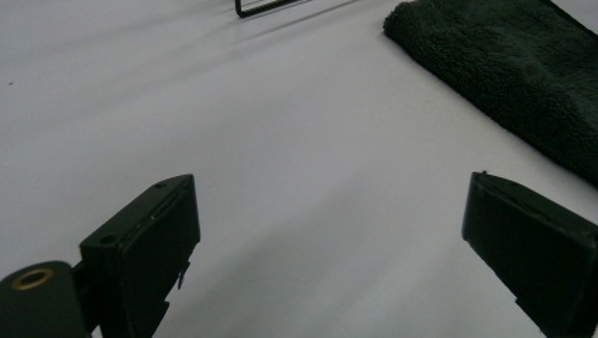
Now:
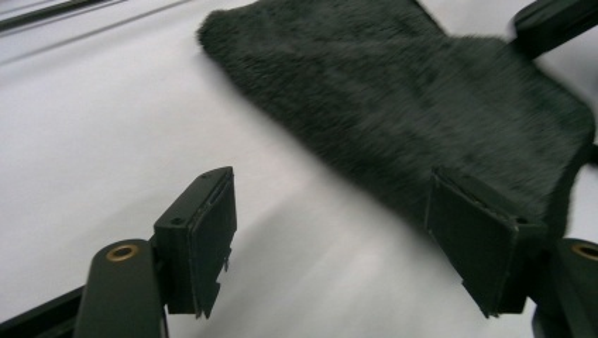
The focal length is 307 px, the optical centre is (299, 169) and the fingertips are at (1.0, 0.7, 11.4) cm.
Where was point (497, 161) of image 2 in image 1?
out of view
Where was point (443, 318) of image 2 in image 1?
out of view
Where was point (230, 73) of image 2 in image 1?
[416, 48]
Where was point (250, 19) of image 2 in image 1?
[424, 9]
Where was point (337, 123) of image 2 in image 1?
[501, 87]
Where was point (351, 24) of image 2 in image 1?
[498, 16]
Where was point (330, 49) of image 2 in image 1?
[487, 31]
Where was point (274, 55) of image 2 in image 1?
[449, 35]
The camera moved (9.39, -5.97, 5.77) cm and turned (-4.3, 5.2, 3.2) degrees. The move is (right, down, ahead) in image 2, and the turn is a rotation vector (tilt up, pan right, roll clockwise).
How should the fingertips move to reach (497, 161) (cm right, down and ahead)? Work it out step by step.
In image 1: out of view, so can't triangulate
Estimated depth ≈ 15.0 cm
Right of the camera = (x - centre x) × depth / focal length = (497 - 299) × 15.0 / 307 = 9.7 cm
Down from the camera = (y - centre y) × depth / focal length = (161 - 169) × 15.0 / 307 = -0.4 cm
From the fingertips = (right, down, depth) - fingertips = (9.7, -0.4, 15.0) - (1.0, 0.7, 11.4) = (8.7, -1.1, 3.6) cm
Between the fingers? no
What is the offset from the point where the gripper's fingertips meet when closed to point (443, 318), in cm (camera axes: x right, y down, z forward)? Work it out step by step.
In image 1: out of view, so can't triangulate
Estimated depth ≈ 12.8 cm
Right of the camera = (x - centre x) × depth / focal length = (443 - 299) × 12.8 / 307 = 6.0 cm
Down from the camera = (y - centre y) × depth / focal length = (318 - 169) × 12.8 / 307 = 6.2 cm
From the fingertips = (right, down, depth) - fingertips = (6.0, 6.2, 12.8) - (1.0, 0.7, 11.4) = (5.0, 5.5, 1.4) cm
Between the fingers? no
